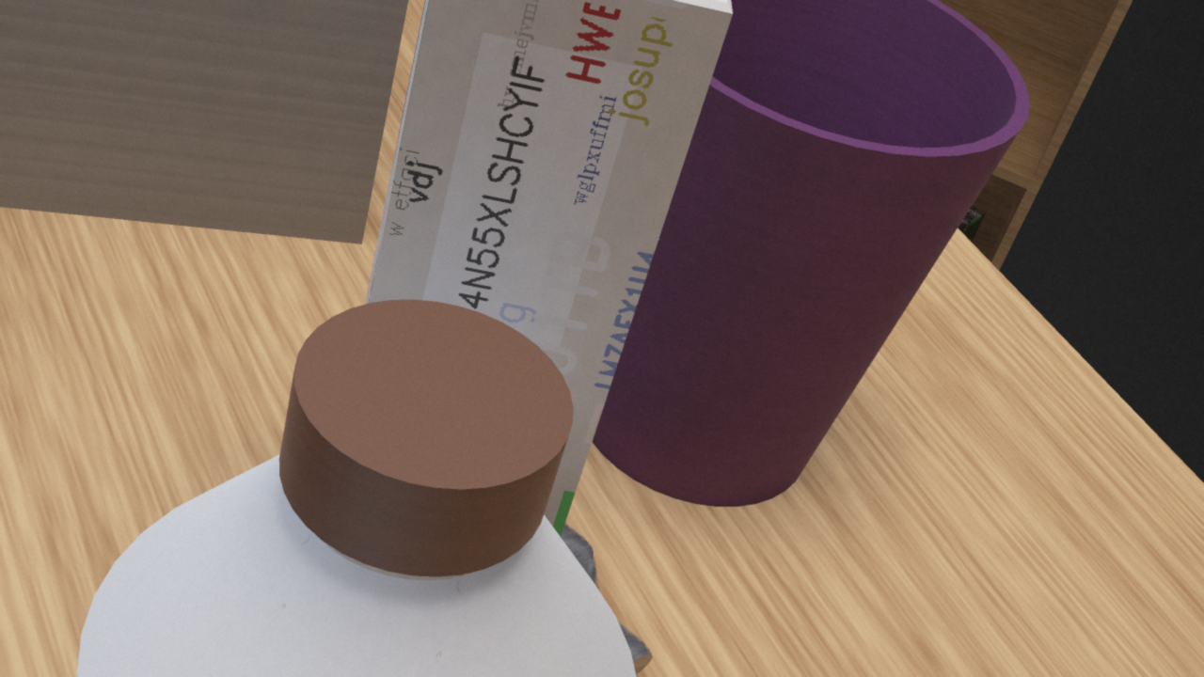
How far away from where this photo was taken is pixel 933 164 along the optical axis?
32.1 cm

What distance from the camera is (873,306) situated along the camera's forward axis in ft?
1.153

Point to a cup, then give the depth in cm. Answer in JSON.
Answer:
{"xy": [800, 234], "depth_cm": 33.1}

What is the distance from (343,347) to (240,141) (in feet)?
0.829

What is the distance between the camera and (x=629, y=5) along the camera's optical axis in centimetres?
19.3

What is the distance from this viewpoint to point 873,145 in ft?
1.039

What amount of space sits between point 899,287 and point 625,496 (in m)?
0.085

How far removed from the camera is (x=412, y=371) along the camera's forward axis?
6.85 inches

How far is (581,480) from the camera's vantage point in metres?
0.389

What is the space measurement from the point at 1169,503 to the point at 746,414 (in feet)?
0.465

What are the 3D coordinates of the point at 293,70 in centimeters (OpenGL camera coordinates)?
(-7.7, 6.6, -40.2)

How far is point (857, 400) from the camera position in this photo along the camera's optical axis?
0.440 m

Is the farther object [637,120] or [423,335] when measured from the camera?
[637,120]

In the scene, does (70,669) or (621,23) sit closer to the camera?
(621,23)

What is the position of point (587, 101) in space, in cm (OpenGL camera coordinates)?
(-0.2, 2.9, -20.1)

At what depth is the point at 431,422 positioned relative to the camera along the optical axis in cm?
16.8

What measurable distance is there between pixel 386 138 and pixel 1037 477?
8.28 inches

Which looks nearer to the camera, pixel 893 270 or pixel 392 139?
pixel 893 270
